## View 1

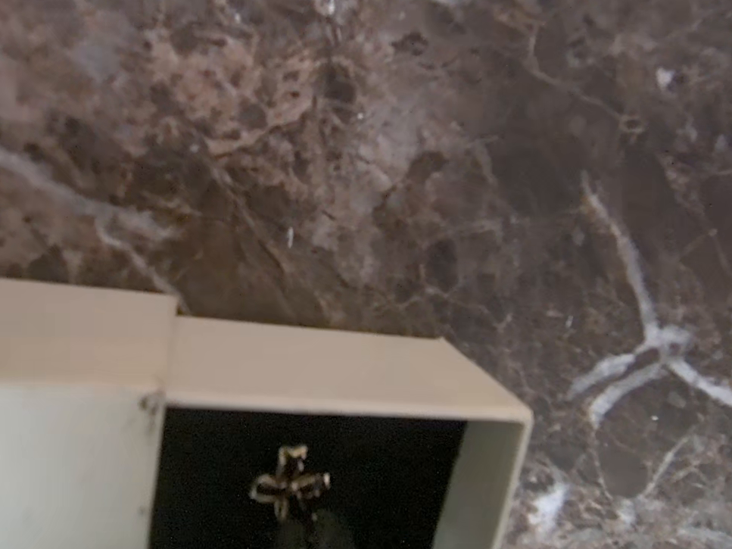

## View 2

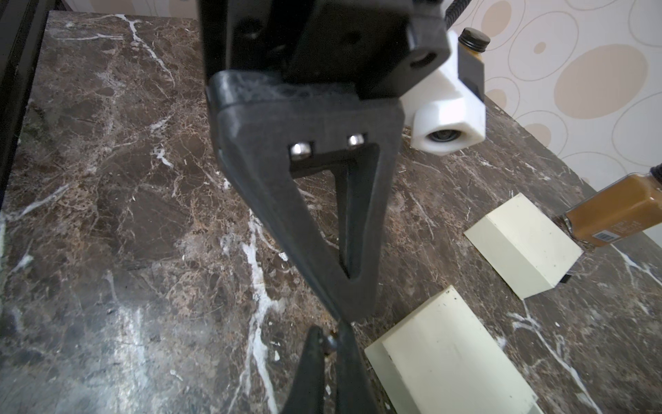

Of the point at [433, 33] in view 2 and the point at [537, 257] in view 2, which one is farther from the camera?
the point at [537, 257] in view 2
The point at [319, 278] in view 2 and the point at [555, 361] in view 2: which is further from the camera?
the point at [555, 361] in view 2
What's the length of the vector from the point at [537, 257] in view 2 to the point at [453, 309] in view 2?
0.120 meters
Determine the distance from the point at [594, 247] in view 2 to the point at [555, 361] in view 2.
0.194 meters
